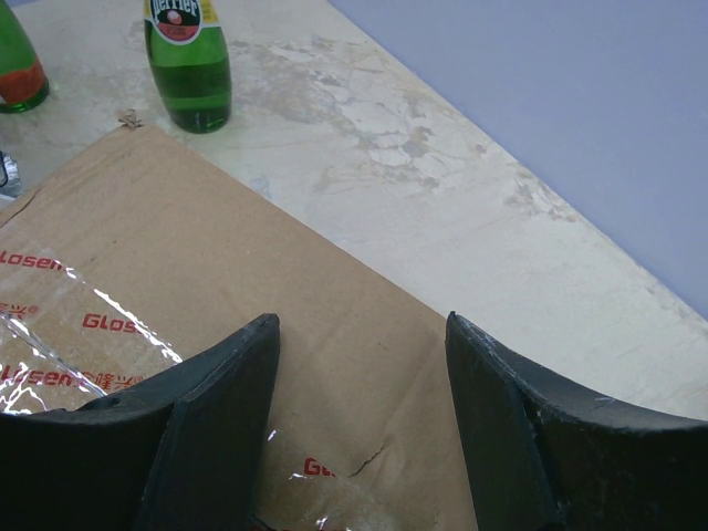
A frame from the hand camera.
**What's the spatial distance between the point at [42, 438] and the point at [662, 83] (inches)? Leave out the unit.**
17.1

**How far is the point at [168, 364] from the point at [279, 261] (inches)? Leave out the unit.**
2.0

**Report the depth value at the point at [279, 261]. (in inches) Leave out the unit.**
6.3

**What is the distance between the point at [258, 169] and the point at [226, 60], measured point to point (inches)? Leave out the unit.**
3.9

**Where along the depth axis is the point at [168, 364], counting from the camera (inches)? Leave out the unit.**
5.4

**what is distance of the point at [42, 438] to the camera
(in inches) Leave out the unit.**
1.7

